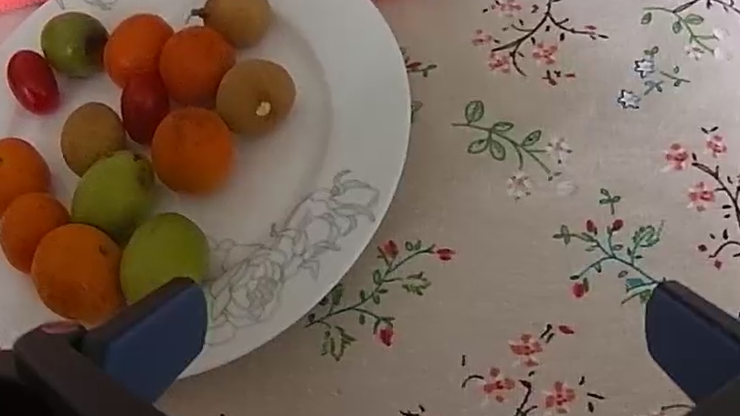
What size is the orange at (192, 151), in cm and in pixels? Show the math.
Real size ≈ 3.0 cm
Opposite edges: (192, 107), (192, 192)
Apparent size = 192 − 107 = 85 px
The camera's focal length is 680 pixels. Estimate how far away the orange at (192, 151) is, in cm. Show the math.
Depth = focal length × real size ÷ apparent size = 680 × 3.0 ÷ 85 = 24.0 cm
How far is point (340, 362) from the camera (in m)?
0.213
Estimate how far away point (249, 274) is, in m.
0.217
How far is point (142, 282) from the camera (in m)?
0.199
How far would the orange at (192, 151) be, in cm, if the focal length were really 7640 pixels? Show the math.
Depth = focal length × real size ÷ apparent size = 7640 × 3.0 ÷ 85 = 269.6 cm
